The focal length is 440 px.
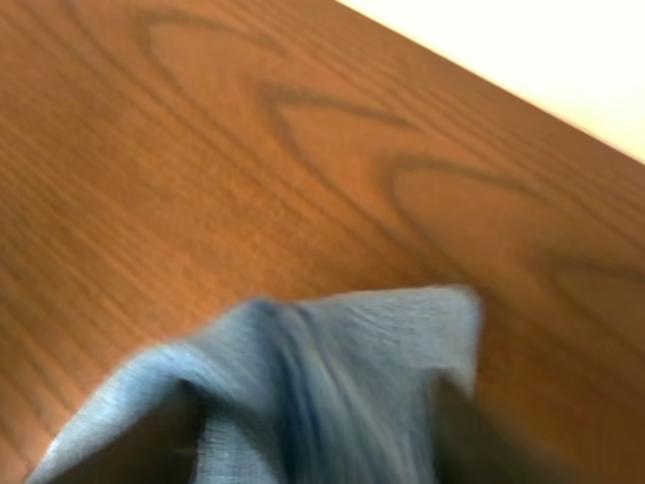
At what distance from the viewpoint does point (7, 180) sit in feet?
0.837

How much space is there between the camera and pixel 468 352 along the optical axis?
231 mm

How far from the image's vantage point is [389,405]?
20.7cm

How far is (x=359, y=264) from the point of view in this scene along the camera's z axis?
248 mm

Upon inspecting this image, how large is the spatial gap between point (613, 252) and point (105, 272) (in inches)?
11.57

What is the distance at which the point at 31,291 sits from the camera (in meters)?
0.232

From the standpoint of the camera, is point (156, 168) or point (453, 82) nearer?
point (156, 168)

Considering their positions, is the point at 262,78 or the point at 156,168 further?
the point at 262,78

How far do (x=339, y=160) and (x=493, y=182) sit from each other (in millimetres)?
98

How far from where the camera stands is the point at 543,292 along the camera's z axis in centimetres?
24.8

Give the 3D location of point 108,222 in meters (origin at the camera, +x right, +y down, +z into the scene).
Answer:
(-0.123, -0.011, 0.249)

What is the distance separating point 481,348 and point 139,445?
0.204m

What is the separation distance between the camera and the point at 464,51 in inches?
12.18

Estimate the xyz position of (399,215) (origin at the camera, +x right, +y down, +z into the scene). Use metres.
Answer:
(0.046, -0.016, 0.260)

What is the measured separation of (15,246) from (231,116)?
0.146 metres

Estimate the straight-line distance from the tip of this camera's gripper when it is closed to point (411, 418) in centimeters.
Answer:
13.2

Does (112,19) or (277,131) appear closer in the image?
(277,131)

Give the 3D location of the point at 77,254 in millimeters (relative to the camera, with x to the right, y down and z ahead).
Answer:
(-137, 7, 241)

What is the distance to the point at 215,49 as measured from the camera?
0.300m

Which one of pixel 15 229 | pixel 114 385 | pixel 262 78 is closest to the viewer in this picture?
pixel 114 385

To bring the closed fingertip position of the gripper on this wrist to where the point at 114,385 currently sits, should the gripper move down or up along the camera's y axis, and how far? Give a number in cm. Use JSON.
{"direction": "down", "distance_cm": 3.7}

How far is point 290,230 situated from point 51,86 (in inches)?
7.39

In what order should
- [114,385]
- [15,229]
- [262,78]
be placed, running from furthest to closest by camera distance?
[262,78]
[15,229]
[114,385]

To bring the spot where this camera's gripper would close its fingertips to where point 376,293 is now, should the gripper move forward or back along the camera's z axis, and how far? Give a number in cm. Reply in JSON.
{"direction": "forward", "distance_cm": 14.4}

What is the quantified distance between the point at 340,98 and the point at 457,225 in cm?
11.3

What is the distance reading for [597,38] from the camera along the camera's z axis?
0.271m

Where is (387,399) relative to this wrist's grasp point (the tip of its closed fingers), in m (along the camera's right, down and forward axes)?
(0.032, 0.041, 0.113)
